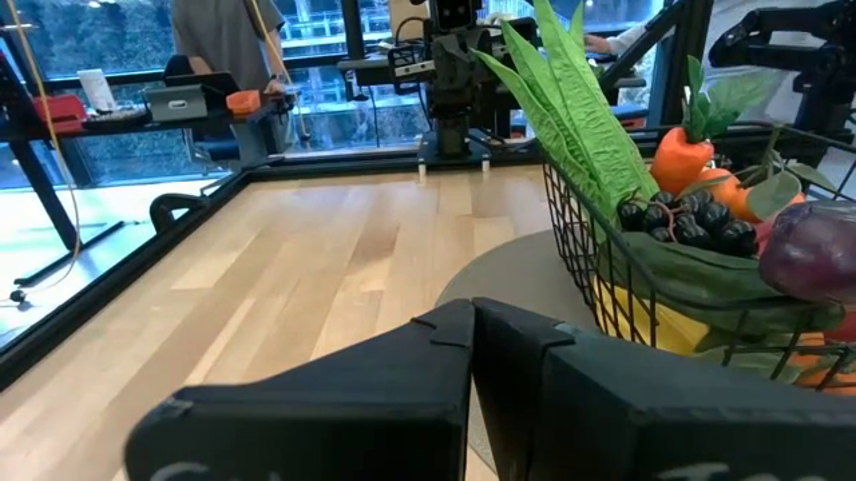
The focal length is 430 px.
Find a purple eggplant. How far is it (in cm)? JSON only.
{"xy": [816, 254], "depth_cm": 15.9}
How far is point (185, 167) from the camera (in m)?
3.372
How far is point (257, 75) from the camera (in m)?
2.144
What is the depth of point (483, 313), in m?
0.093
